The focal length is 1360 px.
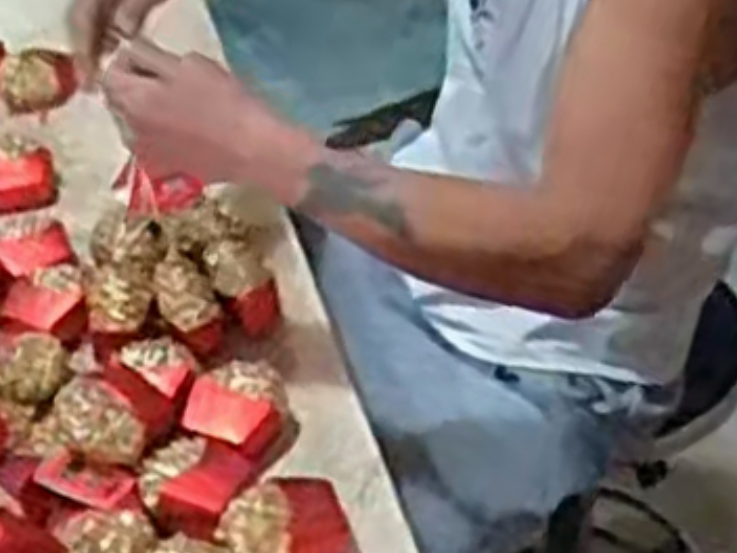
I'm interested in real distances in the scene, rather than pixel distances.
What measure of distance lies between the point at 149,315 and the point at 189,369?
67 millimetres

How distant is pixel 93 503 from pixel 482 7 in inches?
19.17

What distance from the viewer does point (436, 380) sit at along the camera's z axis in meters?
1.15

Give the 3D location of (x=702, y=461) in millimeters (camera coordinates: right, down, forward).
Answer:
(446, 249, 1834)

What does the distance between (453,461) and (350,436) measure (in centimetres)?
15.7

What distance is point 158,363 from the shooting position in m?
1.06

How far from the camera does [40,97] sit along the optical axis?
1.40 meters

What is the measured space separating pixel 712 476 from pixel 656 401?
755 mm

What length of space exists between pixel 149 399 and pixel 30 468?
0.10 meters

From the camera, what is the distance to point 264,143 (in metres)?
0.94

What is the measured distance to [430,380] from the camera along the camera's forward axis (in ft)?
3.77

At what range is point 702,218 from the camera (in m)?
1.06

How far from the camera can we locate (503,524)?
115.8 cm

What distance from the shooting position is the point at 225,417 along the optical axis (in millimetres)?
1016

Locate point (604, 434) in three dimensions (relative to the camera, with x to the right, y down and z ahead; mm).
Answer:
(194, 131, 1130)

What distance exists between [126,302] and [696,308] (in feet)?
1.50

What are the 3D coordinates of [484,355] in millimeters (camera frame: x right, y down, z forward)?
(95, 65, 1121)

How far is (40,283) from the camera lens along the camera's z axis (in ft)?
3.74
